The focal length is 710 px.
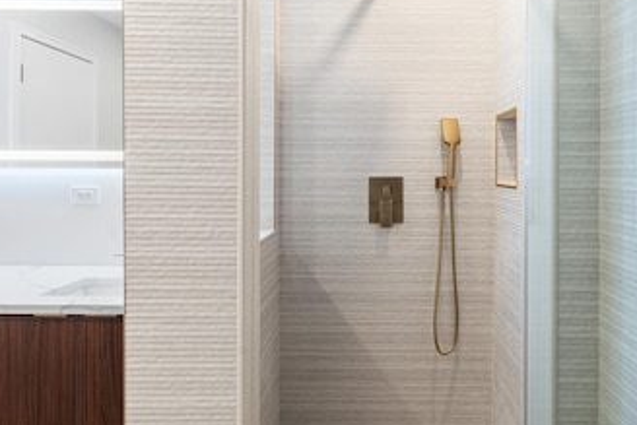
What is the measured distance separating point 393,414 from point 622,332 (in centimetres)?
210

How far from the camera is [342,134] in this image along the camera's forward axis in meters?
3.03

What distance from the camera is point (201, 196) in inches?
68.3

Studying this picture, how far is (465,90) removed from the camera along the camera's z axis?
9.75 feet

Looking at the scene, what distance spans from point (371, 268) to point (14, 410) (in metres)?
1.44

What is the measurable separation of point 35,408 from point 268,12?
5.32 feet

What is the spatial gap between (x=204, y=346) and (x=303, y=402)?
4.81 feet

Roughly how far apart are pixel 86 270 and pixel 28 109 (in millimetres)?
710

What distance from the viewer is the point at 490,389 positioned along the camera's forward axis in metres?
3.06

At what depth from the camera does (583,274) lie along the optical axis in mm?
1285

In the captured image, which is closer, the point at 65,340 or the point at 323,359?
the point at 65,340

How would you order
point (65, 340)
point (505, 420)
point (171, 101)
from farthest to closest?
1. point (505, 420)
2. point (65, 340)
3. point (171, 101)

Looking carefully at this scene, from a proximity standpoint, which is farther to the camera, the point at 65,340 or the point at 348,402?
the point at 348,402

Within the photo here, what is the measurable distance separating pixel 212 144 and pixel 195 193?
12 cm

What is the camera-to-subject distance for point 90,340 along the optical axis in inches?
89.5

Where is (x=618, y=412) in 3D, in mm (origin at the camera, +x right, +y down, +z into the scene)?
(495, 329, 1154)

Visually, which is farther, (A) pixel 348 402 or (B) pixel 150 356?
(A) pixel 348 402

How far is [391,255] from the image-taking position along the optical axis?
3063 millimetres

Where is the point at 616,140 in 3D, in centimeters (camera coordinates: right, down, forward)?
(49, -12, 111)

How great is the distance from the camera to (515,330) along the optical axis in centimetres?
249

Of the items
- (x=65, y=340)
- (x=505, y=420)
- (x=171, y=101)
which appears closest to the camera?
(x=171, y=101)

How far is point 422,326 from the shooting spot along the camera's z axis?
121 inches

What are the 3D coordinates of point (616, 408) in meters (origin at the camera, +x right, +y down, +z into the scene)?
(0.50, 0.32, 1.16)
